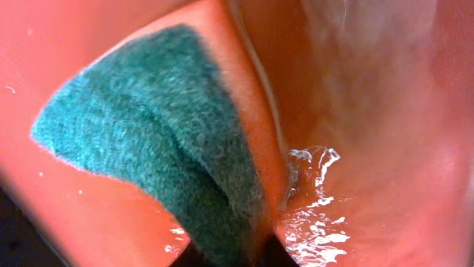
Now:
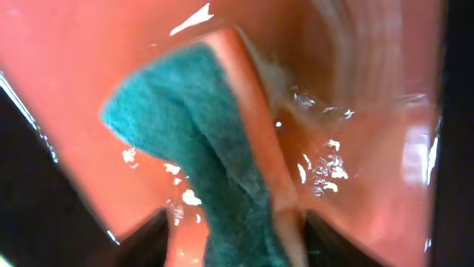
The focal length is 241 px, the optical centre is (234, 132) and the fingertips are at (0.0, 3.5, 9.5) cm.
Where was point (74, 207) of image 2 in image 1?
[20, 242]
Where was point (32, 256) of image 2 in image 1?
out of view
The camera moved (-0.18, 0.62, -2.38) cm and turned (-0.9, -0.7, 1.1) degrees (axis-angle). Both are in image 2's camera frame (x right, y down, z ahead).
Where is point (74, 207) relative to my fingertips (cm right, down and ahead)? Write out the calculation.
Same point in image 1: (20, 242)
Lens distortion: small
Without the rotation = (20, 242) rotated by (0.9, 0.7, -1.1) degrees = (29, 240)
Disparity in x = 29 - 74 = -45 px
Pixels from centre = 29 - 234 = -205 px
Depth = (focal length · move right - pixels from centre · move ahead) / disparity = (241 · (-0.18) - (-205) · (-2.38)) / (-45) = (-43.38 - 487.9) / (-45) = -531.28 / (-45) = 11.8 cm
Right of the camera = (x - centre x) · depth / focal length = (74 - 234) · 11.8 / 241 = -7.8 cm
Down from the camera = (y - centre y) · depth / focal length = (207 - 132) · 11.8 / 241 = 3.7 cm
From the fingertips = (right, down, depth) - fingertips = (-7.8, 3.7, 11.8) - (0.0, 3.5, 9.5) = (-7.8, 0.2, 2.3) cm
Between the fingers? no
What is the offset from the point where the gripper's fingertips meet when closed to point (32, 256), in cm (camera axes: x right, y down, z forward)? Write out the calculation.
Same point in image 1: out of view, so can't triangulate
Estimated depth ≈ 10.6 cm
Right of the camera = (x - centre x) · depth / focal length = (32 - 234) · 10.6 / 241 = -8.9 cm
Down from the camera = (y - centre y) · depth / focal length = (256 - 132) · 10.6 / 241 = 5.5 cm
From the fingertips = (right, down, depth) - fingertips = (-8.9, 5.5, 10.6) - (0.0, 3.5, 9.5) = (-8.9, 2.0, 1.1) cm
Between the fingers? no
